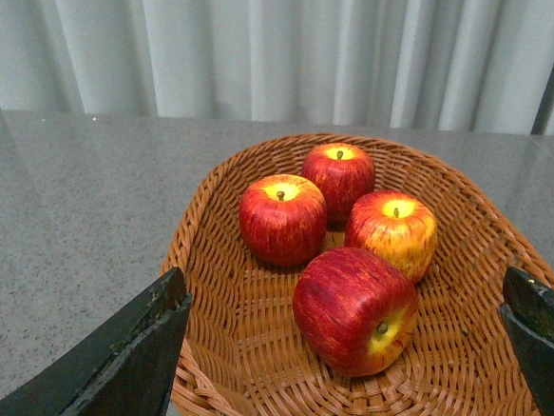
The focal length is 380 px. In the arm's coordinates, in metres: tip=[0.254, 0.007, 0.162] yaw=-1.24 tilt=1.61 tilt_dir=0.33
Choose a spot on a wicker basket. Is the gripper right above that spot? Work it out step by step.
Wicker basket: at (248, 363)
Spot straight below the gripper: below the image
Offset right in the image: about -0.038 m
Offset up in the image: about 0.077 m
Image right, in the arm's axes = (cos(yaw), sin(yaw)) = (cos(-1.24), sin(-1.24)) = (0.325, -0.946)
Image up, in the arm's axes = (-sin(yaw), cos(yaw)) = (0.946, 0.325)
Move = offset right * image right + offset up * image up = -0.038 * (0.325, -0.946) + 0.077 * (0.946, 0.325) = (0.060, 0.061) m
Goal = tip + move = (0.254, 0.007) + (0.060, 0.061) = (0.314, 0.068) m
Distance to move = sqrt(0.060^2 + 0.061^2) = 0.086 m
Lined up (within 0.02 m)? 0.086 >= 0.02, so no
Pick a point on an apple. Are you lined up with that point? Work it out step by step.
Apple: at (355, 304)
Spot straight below the gripper: below the image
Offset right in the image: about 0.021 m
Offset up in the image: about 0.066 m
Image right, in the arm's axes = (cos(yaw), sin(yaw)) = (cos(-1.24), sin(-1.24)) = (0.325, -0.946)
Image up, in the arm's axes = (-sin(yaw), cos(yaw)) = (0.946, 0.325)
Move = offset right * image right + offset up * image up = 0.021 * (0.325, -0.946) + 0.066 * (0.946, 0.325) = (0.069, 0.002) m
Goal = tip + move = (0.254, 0.007) + (0.069, 0.002) = (0.323, 0.009) m
Distance to move = sqrt(0.069^2 + 0.002^2) = 0.069 m
Lined up (within 0.02 m)? 0.069 >= 0.02, so no
